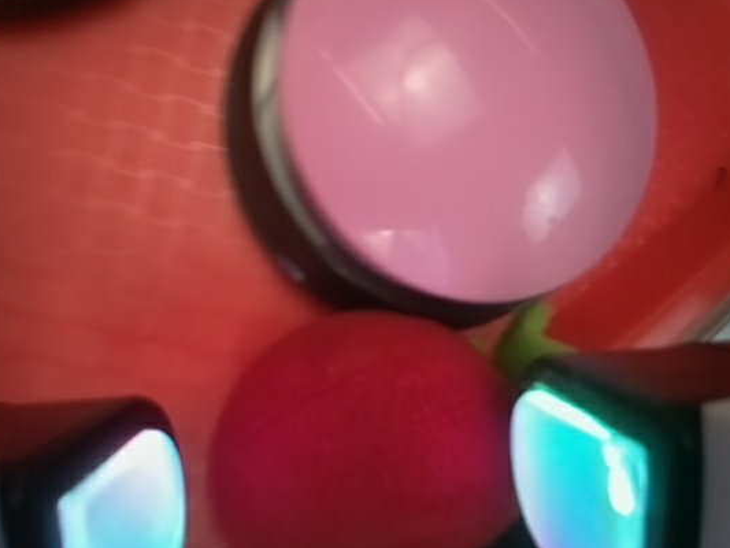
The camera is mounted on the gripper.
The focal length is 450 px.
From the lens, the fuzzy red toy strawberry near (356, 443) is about 0.064 m away.
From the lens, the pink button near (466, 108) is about 0.072 m away.
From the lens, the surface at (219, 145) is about 0.096 m away.
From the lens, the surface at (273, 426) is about 0.066 m away.
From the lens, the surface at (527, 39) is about 0.075 m away.
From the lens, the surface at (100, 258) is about 0.090 m away.
